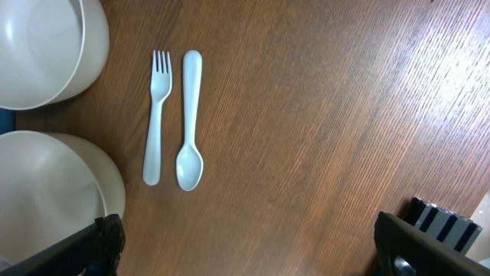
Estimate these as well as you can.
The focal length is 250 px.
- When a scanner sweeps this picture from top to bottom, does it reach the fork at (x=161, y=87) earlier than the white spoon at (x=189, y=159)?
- Yes
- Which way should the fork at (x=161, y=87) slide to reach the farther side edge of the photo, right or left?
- Right
